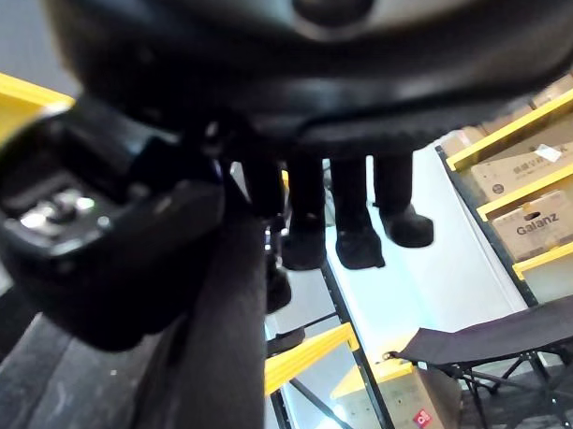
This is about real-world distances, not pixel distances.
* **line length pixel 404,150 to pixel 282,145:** 30 mm
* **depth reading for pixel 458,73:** 48 mm
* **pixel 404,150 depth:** 68 mm
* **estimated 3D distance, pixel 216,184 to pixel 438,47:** 48 mm
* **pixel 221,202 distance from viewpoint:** 64 mm
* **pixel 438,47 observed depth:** 46 mm
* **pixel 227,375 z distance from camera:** 54 mm
